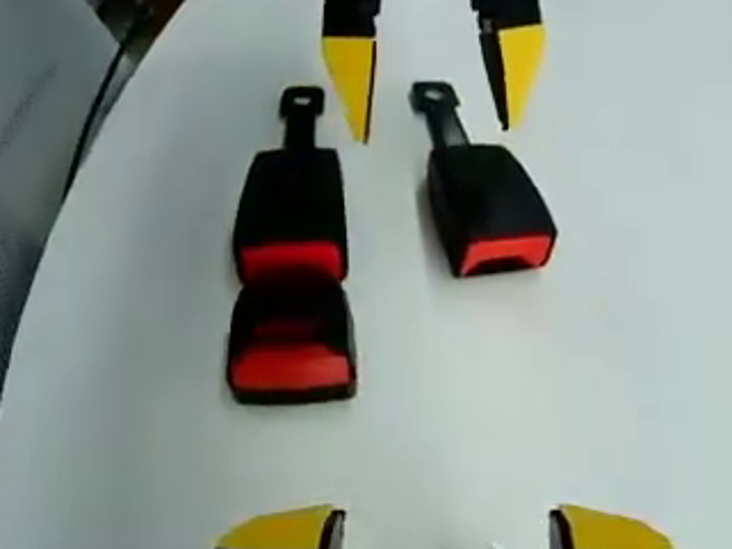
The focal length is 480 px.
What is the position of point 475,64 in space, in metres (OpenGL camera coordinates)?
(0.081, 0.163, -0.344)

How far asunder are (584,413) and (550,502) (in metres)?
0.04

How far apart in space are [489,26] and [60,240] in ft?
0.83

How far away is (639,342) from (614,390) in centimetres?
3.3

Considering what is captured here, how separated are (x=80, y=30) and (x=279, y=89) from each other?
171 mm

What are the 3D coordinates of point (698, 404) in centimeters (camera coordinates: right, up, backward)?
(16.9, -6.8, -20.0)

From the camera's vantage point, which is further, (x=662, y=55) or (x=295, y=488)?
(x=662, y=55)

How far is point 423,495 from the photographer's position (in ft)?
0.59

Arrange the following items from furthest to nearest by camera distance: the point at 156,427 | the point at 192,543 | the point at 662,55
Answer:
the point at 662,55 > the point at 156,427 > the point at 192,543

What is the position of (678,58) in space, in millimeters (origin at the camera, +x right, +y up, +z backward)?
(321, 233, -396)

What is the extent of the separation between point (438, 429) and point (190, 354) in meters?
0.12

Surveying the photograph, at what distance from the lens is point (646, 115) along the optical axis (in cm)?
32.8

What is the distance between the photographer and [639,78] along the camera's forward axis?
35.8 centimetres

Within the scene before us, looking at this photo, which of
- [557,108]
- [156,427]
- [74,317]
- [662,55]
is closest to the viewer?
[156,427]

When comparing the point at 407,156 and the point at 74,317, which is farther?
the point at 407,156

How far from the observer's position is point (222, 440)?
0.626 ft

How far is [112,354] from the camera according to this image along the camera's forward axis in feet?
0.69

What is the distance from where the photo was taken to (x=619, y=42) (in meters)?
0.40

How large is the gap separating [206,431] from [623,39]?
1.621 ft

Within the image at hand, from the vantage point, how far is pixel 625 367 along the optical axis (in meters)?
0.21

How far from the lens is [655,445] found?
0.622 feet

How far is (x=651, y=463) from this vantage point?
18.5cm

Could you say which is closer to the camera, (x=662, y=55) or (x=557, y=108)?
(x=557, y=108)
